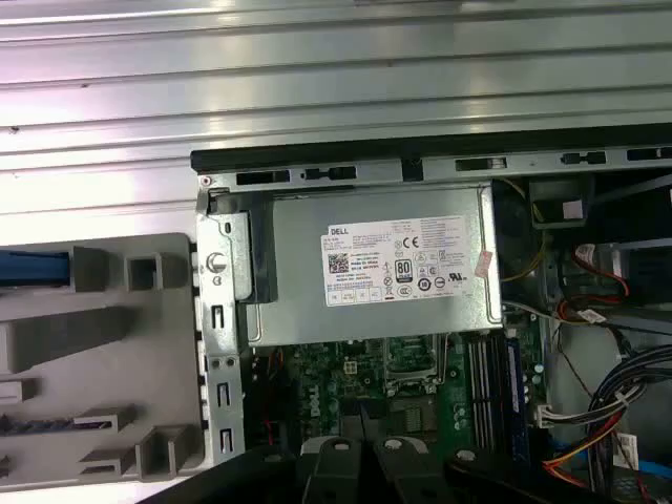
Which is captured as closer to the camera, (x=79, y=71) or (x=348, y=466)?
(x=348, y=466)

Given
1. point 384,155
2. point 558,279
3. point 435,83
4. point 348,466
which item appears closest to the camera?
point 348,466

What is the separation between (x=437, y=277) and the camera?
0.221 m

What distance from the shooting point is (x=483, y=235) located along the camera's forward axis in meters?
0.222

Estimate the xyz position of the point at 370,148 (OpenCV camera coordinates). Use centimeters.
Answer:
(1.9, -5.5, 21.1)

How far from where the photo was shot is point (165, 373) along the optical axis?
36.5 centimetres

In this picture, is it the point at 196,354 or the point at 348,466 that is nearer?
the point at 348,466

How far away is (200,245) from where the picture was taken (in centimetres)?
20.6

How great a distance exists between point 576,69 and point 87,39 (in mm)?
462

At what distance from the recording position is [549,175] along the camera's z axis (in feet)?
0.728

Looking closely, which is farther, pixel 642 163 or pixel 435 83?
pixel 435 83

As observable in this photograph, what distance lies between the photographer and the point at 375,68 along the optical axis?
38.9cm

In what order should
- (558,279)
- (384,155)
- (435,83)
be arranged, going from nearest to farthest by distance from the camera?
(384,155) → (558,279) → (435,83)

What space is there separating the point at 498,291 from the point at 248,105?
28.1 cm

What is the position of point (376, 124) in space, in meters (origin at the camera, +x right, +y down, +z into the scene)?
(0.040, -0.123, 0.387)

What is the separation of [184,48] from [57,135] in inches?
5.59

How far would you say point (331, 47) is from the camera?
38.8 centimetres

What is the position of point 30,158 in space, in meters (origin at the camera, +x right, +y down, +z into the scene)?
(-0.278, -0.091, 0.379)

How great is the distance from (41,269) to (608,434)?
43.9 cm

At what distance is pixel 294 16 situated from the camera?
1.276ft

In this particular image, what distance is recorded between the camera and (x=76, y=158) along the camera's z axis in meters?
0.379

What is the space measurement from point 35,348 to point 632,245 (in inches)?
15.01

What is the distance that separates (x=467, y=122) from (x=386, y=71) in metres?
0.089
